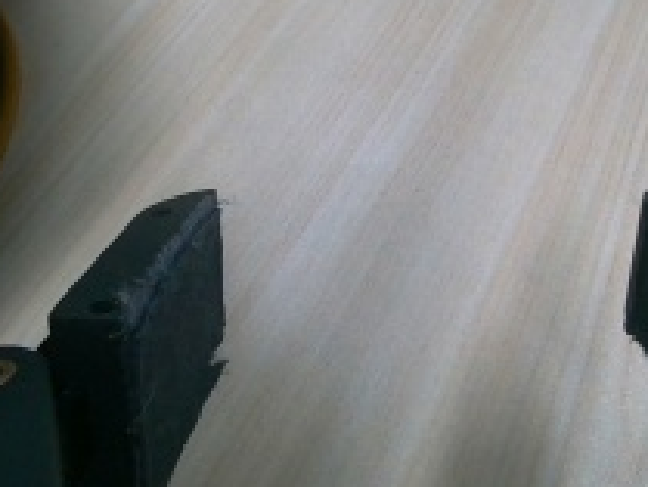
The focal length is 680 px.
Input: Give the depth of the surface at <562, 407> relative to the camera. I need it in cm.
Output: Maybe 12.8 centimeters.
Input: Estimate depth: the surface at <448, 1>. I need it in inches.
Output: Close to 7.2 inches.
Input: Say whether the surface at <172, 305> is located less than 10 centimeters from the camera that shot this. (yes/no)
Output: Yes.
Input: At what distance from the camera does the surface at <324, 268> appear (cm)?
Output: The depth is 14.8 centimeters.
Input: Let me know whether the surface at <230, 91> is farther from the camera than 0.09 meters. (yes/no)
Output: Yes.
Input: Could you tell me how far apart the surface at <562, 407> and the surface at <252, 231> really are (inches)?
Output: Estimated: 3.0 inches.
